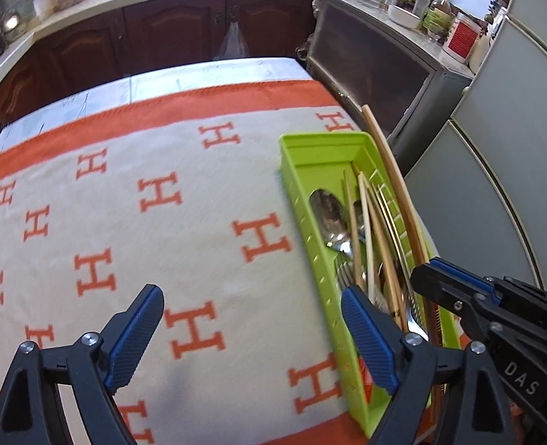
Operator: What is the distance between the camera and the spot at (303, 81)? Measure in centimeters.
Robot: 39.6 centimeters
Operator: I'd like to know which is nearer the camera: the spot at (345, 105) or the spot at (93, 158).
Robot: the spot at (93, 158)
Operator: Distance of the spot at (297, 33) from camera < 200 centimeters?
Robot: yes
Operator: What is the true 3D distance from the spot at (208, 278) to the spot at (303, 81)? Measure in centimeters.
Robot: 36.7 centimeters
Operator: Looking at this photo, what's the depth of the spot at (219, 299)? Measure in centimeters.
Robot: 21.2 centimeters
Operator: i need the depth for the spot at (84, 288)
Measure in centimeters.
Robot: 19.0 centimeters
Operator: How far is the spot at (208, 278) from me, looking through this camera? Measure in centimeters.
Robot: 22.0 centimeters
